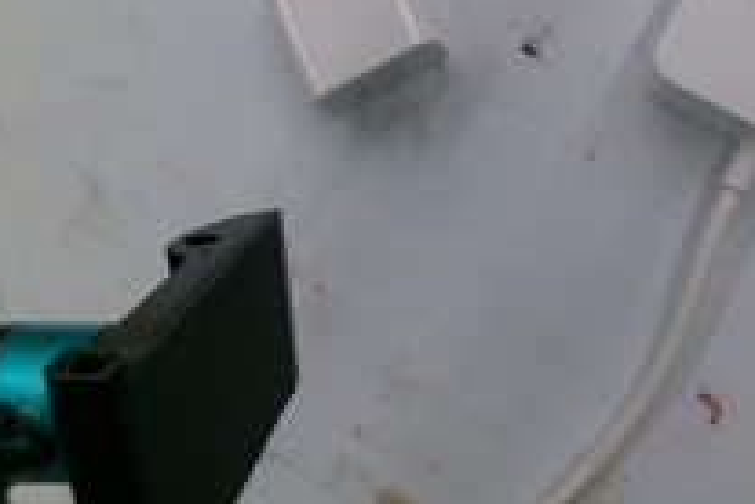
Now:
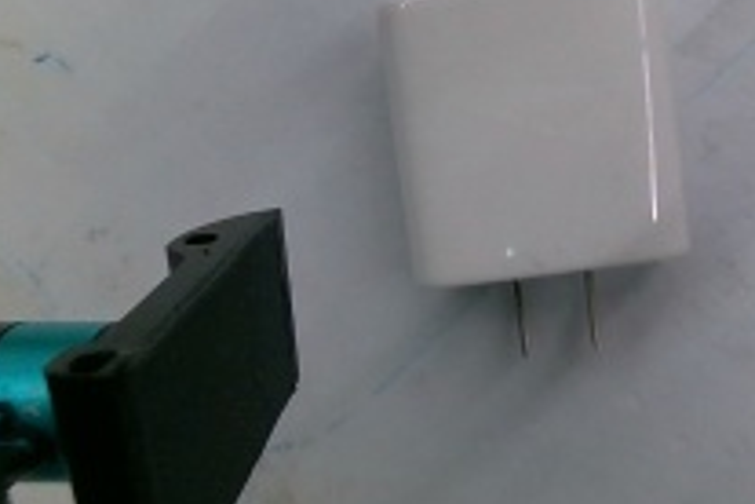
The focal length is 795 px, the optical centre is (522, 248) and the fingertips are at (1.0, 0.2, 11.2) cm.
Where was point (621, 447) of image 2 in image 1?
[467, 178]
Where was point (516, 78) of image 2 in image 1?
out of view
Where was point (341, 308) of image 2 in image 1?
[295, 155]
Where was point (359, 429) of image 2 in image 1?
[323, 218]
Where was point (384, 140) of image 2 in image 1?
[292, 61]
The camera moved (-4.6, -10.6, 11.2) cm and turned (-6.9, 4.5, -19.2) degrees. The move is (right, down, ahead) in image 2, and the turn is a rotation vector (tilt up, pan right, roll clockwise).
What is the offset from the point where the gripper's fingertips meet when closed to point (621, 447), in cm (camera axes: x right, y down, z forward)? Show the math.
In image 1: (467, 178)
Lens distortion: small
Without the rotation = (467, 178) rotated by (6.9, -4.5, 19.2) degrees = (446, 56)
Parallax in y = 56 - 447 = -391 px
Pixels from centre = 56 - 248 = -192 px
Depth = (focal length * move down - pixels from centre * move ahead) / parallax = (795 * (-10.6) - (-192) * 11.2) / (-391) = (-8427 - (-2150.4)) / (-391) = -6276.6 / (-391) = 16.1 cm
Right of the camera = (x - centre x) * depth / focal length = (621 - 522) * 16.1 / 795 = 2.0 cm
Down from the camera = (y - centre y) * depth / focal length = (447 - 248) * 16.1 / 795 = 4.0 cm
From the fingertips = (right, down, depth) - fingertips = (2.0, 4.0, 16.1) - (1.0, 0.2, 11.2) = (1.0, 3.8, 4.9) cm
Between the fingers? no
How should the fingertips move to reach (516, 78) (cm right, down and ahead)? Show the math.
In image 1: out of view, so can't triangulate
Estimated depth ~ 12.6 cm
Right of the camera = (x - centre x) * depth / focal length = (516 - 522) * 12.6 / 795 = -0.1 cm
Down from the camera = (y - centre y) * depth / focal length = (78 - 248) * 12.6 / 795 = -2.7 cm
From the fingertips = (right, down, depth) - fingertips = (-0.1, -2.7, 12.6) - (1.0, 0.2, 11.2) = (-1.1, -2.9, 1.4) cm
Between the fingers? no
